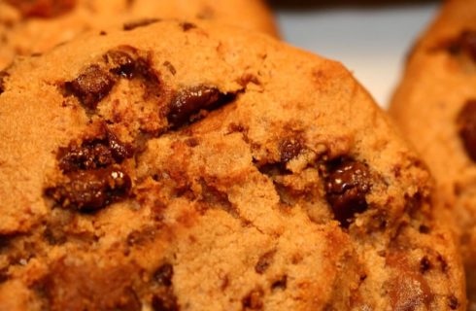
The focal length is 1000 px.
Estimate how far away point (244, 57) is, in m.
0.147
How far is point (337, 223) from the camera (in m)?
0.138
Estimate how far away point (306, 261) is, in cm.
13.3
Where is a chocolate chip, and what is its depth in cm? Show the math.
Pixel: (91, 189)
Endpoints: (48, 195), (130, 182)
Size in the image = sqrt((130 - 48)^2 + (195 - 182)^2) = 83 px
True size: about 1.1 cm
Depth = focal length * true size / size in the image = 1000 * 1.1 / 83 = 13.3 cm
